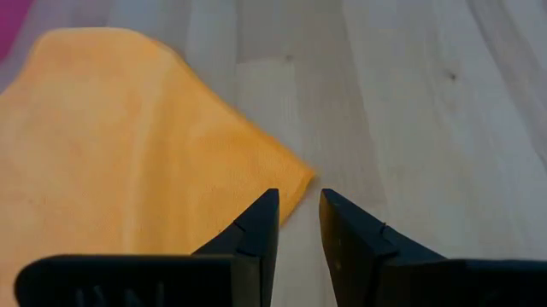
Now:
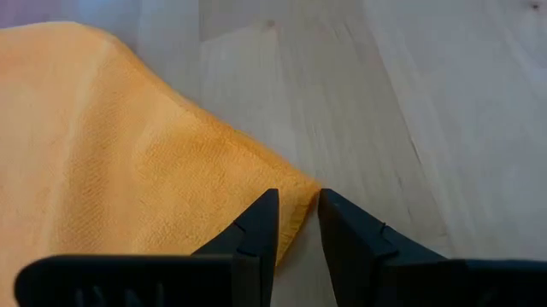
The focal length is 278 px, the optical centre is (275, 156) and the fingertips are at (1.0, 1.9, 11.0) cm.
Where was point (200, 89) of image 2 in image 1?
[236, 97]
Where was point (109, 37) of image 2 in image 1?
[167, 49]
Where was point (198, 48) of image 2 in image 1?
[235, 67]
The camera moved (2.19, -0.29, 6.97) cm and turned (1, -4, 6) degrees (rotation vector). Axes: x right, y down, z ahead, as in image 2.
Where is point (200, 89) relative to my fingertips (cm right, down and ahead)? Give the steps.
In image 1: (236, 97)
Lens distortion: small
With the camera's turn undone = (236, 97) rotated by (-1, 4, -6) degrees = (250, 106)
Disparity in x = 250 - 200 = 50 px
Pixels from centre = 250 - 275 = -25 px
Depth = (focal length · move right - pixels from centre · move ahead) / disparity = (278 · 2.19 - (-25) · 6.97) / 50 = (608.82 - (-174.25)) / 50 = 783.07 / 50 = 15.7 cm
Right of the camera = (x - centre x) · depth / focal length = (200 - 275) · 15.7 / 278 = -4.2 cm
Down from the camera = (y - centre y) · depth / focal length = (89 - 156) · 15.7 / 278 = -3.8 cm
Offset = (right, down, depth) - fingertips = (-4.2, -3.8, 15.7) - (1.0, 1.9, 11.0) = (-5.2, -5.7, 4.7) cm
Is that point where the fingertips would close? no
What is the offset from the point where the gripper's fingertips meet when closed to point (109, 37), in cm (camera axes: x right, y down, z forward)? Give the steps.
In image 1: (167, 49)
Lens distortion: small
With the camera's turn undone = (167, 49) rotated by (-1, 4, -6) degrees = (179, 68)
Disparity in x = 179 - 109 = 70 px
Pixels from centre = 179 - 275 = -96 px
Depth = (focal length · move right - pixels from centre · move ahead) / disparity = (278 · 2.19 - (-96) · 6.97) / 70 = (608.82 - (-669.12)) / 70 = 1277.94 / 70 = 18.3 cm
Right of the camera ≈ -11.1 cm
Down from the camera ≈ -7.9 cm
Offset = (right, down, depth) - fingertips = (-11.1, -7.9, 18.3) - (1.0, 1.9, 11.0) = (-12.1, -9.8, 7.3) cm
Is that point where the fingertips would close? no
